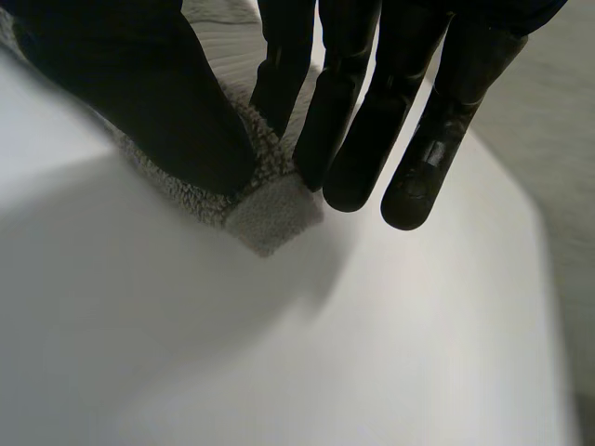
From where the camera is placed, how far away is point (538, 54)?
0.501 meters

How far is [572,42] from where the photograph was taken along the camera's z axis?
480 millimetres

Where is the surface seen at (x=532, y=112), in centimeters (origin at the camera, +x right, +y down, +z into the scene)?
(34.9, -15.7, 53.2)

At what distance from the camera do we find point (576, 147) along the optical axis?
522mm

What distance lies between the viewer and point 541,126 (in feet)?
1.750

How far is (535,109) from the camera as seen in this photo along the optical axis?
1.731 ft

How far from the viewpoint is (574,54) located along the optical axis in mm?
484

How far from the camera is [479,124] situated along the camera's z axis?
57.1cm

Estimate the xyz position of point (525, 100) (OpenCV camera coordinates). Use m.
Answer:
(0.338, -0.174, 0.530)

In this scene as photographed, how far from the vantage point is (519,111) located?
1.770 ft

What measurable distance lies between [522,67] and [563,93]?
0.215 feet

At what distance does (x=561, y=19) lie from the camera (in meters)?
0.476

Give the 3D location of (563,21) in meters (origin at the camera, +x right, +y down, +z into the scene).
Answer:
(0.353, -0.260, 0.476)
